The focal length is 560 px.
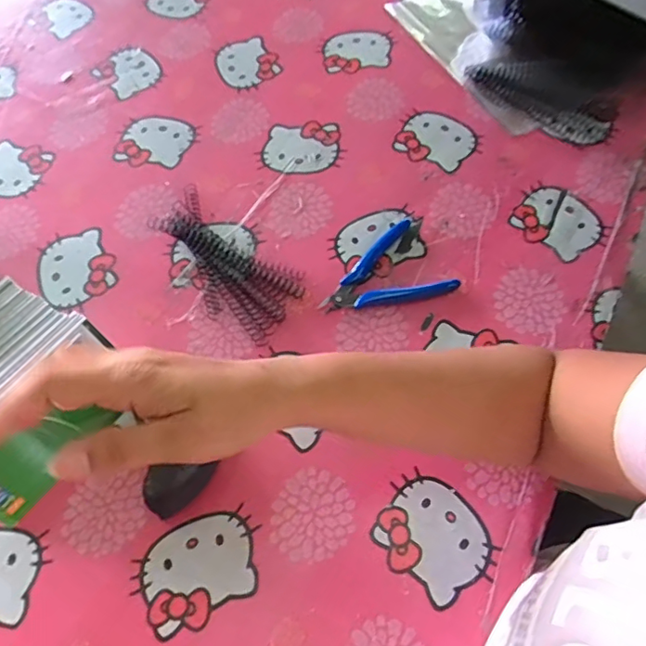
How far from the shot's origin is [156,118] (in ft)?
2.052

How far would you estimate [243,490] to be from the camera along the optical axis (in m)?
0.434

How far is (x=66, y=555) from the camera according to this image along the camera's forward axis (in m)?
0.417

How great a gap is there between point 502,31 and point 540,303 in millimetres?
354

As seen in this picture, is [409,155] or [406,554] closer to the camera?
[406,554]

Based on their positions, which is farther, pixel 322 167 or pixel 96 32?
pixel 96 32

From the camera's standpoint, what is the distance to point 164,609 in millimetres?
398

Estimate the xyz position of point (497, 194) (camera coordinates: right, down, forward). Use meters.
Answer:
(0.172, -0.127, 0.554)

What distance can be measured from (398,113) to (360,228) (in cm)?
16.3

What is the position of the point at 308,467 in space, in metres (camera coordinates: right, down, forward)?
(-0.011, 0.113, 0.440)

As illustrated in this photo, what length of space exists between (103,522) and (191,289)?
8.25 inches

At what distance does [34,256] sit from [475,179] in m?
0.439

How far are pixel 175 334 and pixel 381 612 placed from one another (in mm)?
279

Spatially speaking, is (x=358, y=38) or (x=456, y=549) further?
(x=358, y=38)

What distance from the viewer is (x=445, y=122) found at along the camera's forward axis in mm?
600

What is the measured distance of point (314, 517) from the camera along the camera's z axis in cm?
42.4

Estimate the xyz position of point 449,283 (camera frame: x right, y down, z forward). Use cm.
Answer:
(11.4, -3.6, 50.6)

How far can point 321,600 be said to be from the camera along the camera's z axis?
1.306ft

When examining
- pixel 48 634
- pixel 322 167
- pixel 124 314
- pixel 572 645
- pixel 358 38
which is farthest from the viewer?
pixel 358 38

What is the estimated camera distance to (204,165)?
586 millimetres

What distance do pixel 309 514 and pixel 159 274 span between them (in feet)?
0.860

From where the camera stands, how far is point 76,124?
629mm

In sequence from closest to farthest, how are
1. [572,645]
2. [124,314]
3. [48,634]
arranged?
1. [572,645]
2. [48,634]
3. [124,314]
